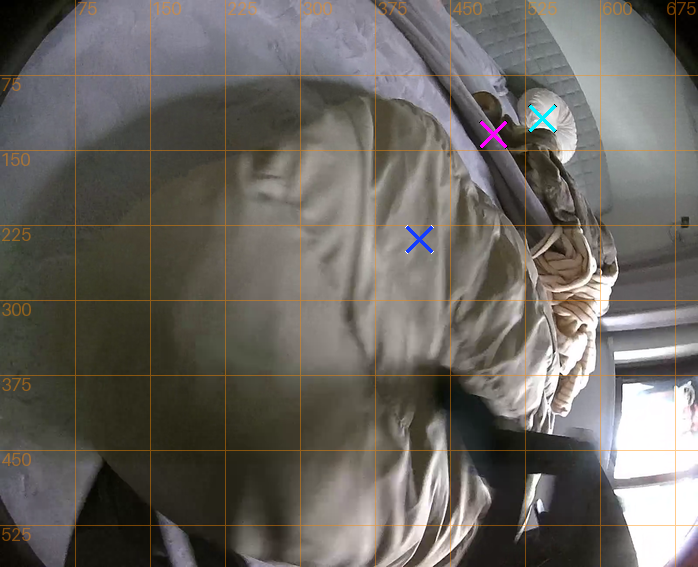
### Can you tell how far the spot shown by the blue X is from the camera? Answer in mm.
115

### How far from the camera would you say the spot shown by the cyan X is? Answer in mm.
723

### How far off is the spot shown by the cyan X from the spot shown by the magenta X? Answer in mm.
864

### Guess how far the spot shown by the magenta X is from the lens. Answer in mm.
317

